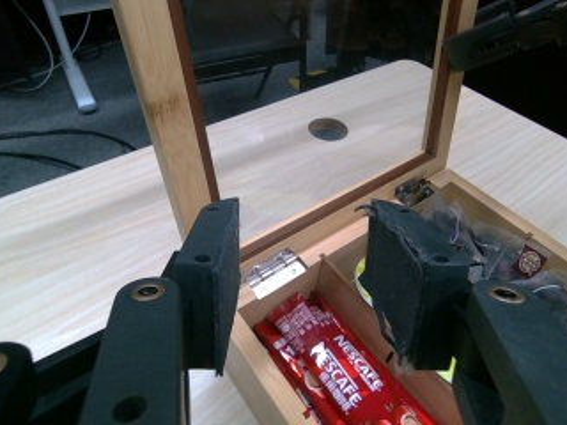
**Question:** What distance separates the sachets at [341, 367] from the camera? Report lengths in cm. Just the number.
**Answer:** 22.0

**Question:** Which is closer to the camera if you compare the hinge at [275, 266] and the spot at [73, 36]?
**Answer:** hinge at [275, 266]

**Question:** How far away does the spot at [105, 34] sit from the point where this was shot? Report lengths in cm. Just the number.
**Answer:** 202.0

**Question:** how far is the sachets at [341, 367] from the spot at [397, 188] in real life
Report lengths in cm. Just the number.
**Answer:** 14.3

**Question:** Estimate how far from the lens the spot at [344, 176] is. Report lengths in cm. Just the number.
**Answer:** 26.7

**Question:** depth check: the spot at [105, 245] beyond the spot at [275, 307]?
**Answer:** yes

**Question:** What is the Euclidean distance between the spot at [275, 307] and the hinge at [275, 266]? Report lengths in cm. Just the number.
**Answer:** 2.9

